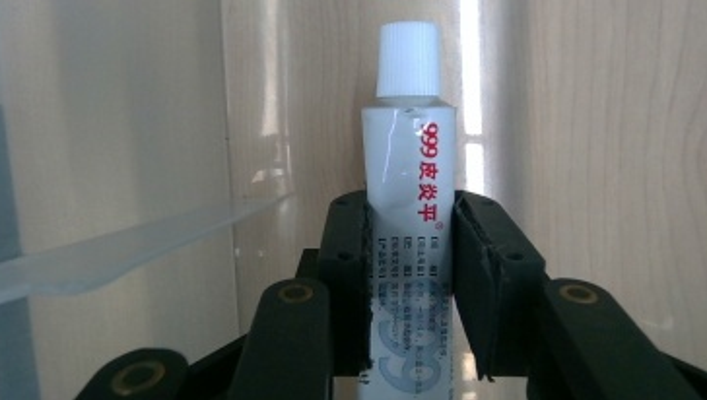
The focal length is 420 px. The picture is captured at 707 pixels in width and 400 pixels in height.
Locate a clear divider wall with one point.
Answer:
(109, 253)

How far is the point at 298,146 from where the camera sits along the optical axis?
0.135 metres

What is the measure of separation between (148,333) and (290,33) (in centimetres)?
11.0

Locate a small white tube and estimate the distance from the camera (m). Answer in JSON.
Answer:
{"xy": [404, 191], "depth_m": 0.093}

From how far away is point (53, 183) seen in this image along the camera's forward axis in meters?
0.141

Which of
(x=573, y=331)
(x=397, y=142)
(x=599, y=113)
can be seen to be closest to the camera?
(x=573, y=331)

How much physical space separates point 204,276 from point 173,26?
8.0 cm

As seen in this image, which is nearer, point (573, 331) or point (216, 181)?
point (573, 331)

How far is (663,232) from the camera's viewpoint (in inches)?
5.19

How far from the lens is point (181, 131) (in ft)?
0.448

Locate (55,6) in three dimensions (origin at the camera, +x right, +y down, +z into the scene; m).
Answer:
(-0.092, -0.060, 0.133)

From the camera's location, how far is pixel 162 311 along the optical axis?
0.145 meters

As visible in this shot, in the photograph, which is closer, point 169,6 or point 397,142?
point 397,142

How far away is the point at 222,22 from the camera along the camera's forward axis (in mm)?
132

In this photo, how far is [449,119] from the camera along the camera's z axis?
9.0 centimetres

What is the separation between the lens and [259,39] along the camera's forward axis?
13.2 cm

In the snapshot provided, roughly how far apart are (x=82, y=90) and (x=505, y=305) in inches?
5.50

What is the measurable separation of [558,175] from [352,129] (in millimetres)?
67

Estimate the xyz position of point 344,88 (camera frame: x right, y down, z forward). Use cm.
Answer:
(-0.3, -3.5, 13.2)
